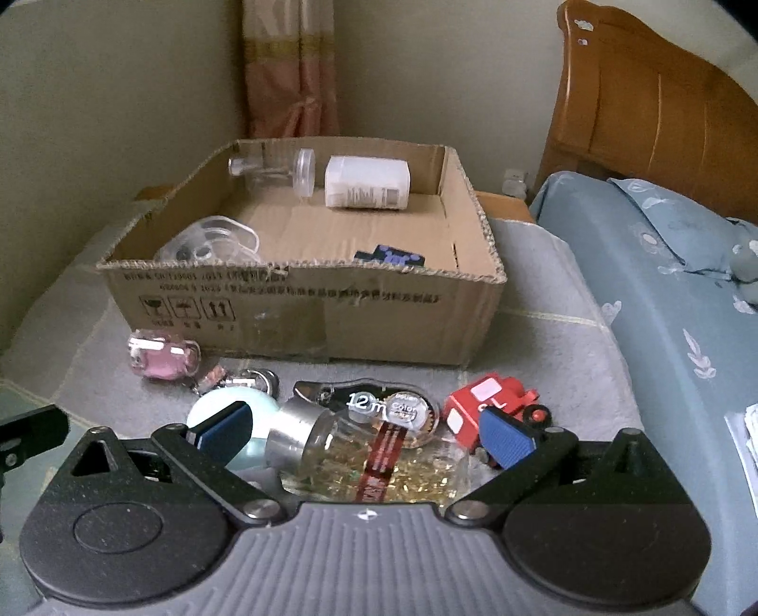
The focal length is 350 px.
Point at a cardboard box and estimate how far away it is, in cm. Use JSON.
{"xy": [303, 303], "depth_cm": 19.2}
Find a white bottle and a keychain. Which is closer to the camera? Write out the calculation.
White bottle: pixel (367, 182), depth ≈ 32.3 cm
Keychain: pixel (161, 359), depth ≈ 20.5 cm
Comparison: 20.5 < 32.3
Answer: keychain
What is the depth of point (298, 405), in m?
0.166
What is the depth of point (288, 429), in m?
0.157
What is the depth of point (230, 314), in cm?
20.1
